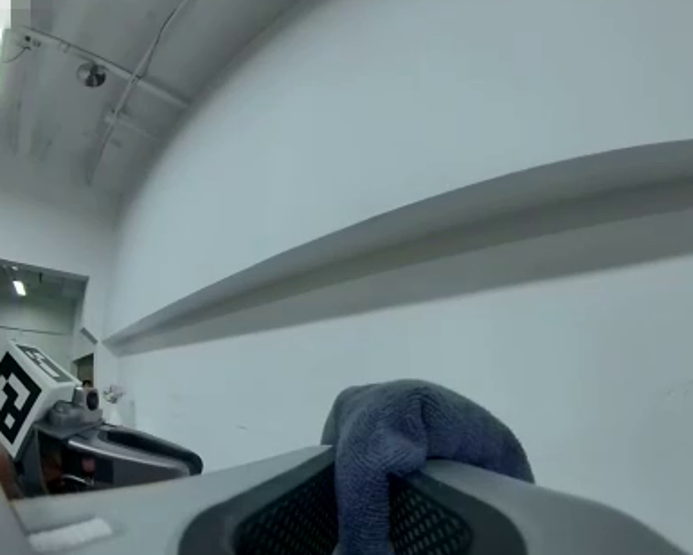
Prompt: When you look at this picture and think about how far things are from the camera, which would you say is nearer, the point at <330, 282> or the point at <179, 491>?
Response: Closer: the point at <179, 491>

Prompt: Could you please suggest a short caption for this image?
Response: Gripper holding a bluish-grey cloth beside a pale wall

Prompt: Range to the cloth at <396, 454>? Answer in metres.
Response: I'd say 0.068 m.

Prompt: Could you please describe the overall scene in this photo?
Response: The photo shows an indoor space with large pale walls, a long ledge running along one of them, and a ceiling with exposed pipes or conduit. In the foreground, a bluish-grey cloth is draped between the dark, mesh-lined jaws of a gripper. At the left there is a white cube with black markings alongside some dark equipment, with an opening to another area behind.

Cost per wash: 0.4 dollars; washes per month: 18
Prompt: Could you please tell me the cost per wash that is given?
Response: 0.4 dollars

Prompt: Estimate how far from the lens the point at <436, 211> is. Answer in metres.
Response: Estimated at 0.531 m.

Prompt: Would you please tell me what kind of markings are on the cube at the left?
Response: The white cube has bold, blocky black markings that look like a fiducial marker.

